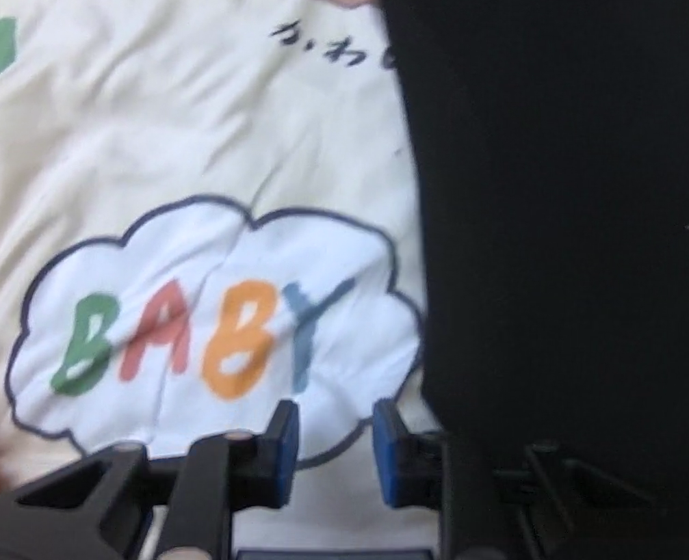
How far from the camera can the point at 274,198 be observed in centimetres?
22.4

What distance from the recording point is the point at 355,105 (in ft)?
0.79

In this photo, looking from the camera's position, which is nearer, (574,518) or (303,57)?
(574,518)

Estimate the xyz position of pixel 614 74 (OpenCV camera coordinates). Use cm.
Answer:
(15.7, -11.8, 24.6)

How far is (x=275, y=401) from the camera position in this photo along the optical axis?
203 mm

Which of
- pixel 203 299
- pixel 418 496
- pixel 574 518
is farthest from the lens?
pixel 203 299

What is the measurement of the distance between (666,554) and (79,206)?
243 mm

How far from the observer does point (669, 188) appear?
0.24m

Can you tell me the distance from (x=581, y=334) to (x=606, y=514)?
0.17 meters

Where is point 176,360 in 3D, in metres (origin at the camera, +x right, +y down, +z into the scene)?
(-0.070, 0.034, 0.203)

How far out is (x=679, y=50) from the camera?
25.5cm

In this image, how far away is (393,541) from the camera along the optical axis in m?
0.20

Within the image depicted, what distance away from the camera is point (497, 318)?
8.57 inches

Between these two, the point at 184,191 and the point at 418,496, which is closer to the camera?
the point at 418,496

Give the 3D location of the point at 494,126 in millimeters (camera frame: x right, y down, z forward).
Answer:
(73, -75, 233)

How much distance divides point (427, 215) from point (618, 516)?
17.6cm

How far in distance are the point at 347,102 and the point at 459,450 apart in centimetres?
19.0

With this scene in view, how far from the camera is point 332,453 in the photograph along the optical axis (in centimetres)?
20.0

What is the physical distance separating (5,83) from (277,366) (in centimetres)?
21.1

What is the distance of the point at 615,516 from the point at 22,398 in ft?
0.74

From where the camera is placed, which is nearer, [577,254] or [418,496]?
[418,496]

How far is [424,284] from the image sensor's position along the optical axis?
22.3 centimetres

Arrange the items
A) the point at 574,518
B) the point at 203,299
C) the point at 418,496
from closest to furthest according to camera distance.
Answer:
the point at 574,518, the point at 418,496, the point at 203,299
